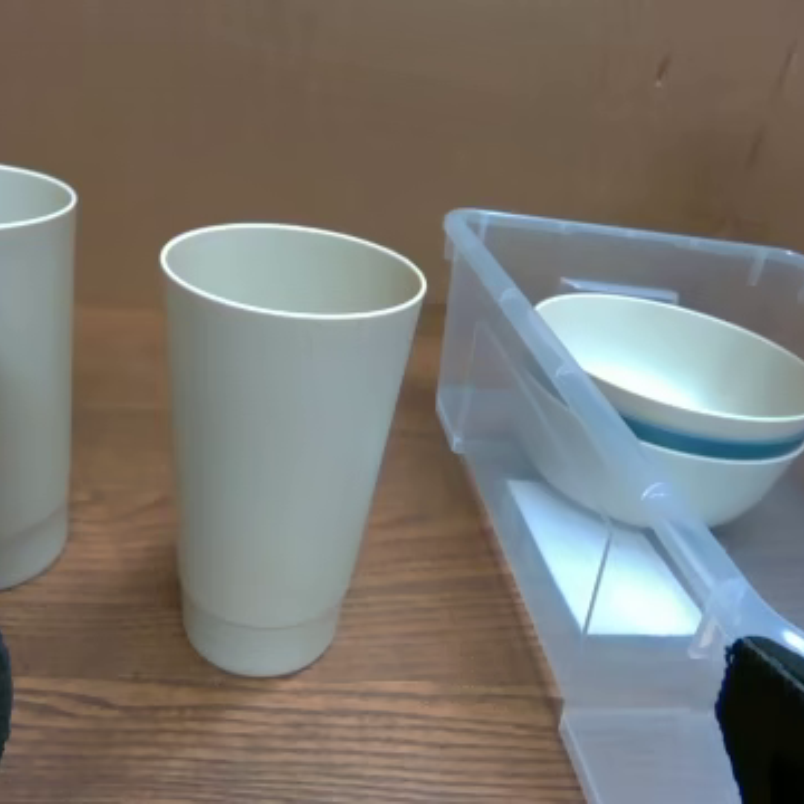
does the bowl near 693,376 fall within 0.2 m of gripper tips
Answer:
No
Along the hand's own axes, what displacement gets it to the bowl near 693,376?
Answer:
0.215 m to the right, then 0.124 m down, then 0.372 m forward
